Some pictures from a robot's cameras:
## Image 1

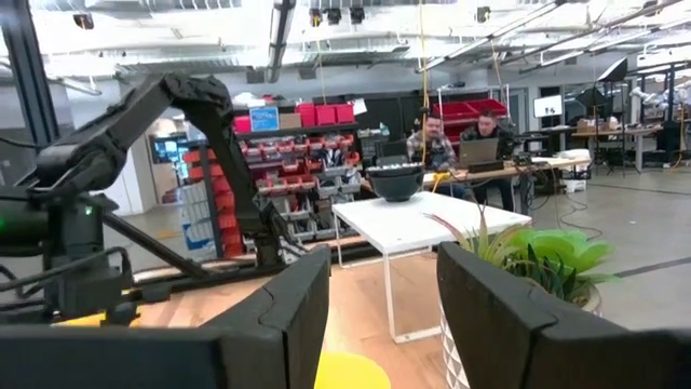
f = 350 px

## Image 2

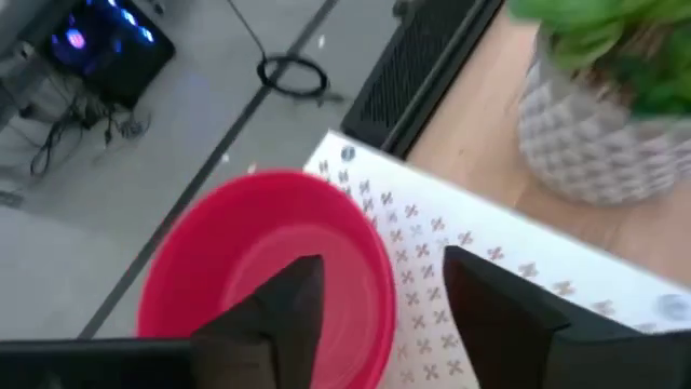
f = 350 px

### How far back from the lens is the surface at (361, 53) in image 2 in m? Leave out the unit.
1.55

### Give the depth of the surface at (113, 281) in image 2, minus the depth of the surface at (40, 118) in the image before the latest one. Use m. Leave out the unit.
0.91

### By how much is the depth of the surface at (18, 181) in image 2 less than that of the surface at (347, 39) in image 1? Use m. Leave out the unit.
2.35

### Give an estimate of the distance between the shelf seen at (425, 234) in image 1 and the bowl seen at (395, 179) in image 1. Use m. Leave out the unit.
0.21

